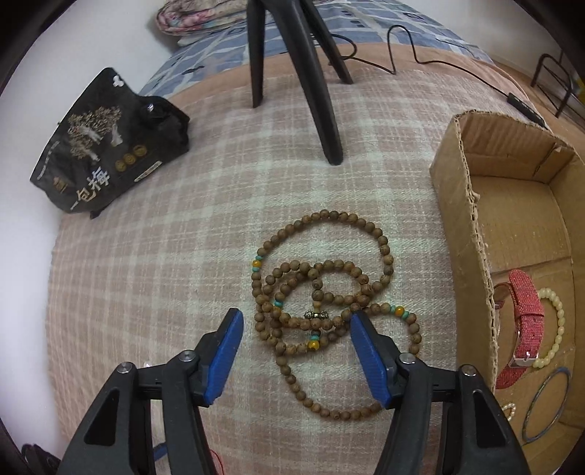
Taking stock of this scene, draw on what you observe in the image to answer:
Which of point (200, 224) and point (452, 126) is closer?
point (452, 126)

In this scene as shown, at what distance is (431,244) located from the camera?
13.0 cm

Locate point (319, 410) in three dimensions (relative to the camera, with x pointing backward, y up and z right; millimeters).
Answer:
(-113, -96, 15)

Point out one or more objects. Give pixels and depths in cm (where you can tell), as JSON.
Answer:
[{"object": "cream bead bracelet", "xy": [556, 329]}, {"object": "coiled wooden bead necklace", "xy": [322, 277]}, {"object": "cardboard box", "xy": [461, 204], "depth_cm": 8.5}, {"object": "red watch strap", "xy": [525, 311]}, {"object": "tripod", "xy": [322, 91], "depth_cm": 13.3}, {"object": "thin bangle", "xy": [547, 402]}]

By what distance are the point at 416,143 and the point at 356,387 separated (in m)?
0.192

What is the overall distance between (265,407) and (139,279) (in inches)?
6.45

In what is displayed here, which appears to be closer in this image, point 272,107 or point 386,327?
point 386,327

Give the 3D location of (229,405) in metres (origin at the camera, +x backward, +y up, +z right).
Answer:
(-0.129, -0.109, -0.046)

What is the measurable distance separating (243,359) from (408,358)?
10.7 centimetres

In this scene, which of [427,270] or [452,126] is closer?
[452,126]

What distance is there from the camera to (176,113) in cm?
20.3

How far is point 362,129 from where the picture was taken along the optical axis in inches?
6.74

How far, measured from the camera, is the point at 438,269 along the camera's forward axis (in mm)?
125

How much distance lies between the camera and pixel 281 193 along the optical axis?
6.66 inches

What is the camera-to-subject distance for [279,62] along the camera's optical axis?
0.794 ft

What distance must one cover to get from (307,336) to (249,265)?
64mm

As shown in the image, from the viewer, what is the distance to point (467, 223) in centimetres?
8.0

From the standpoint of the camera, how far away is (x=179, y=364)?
0.067 meters
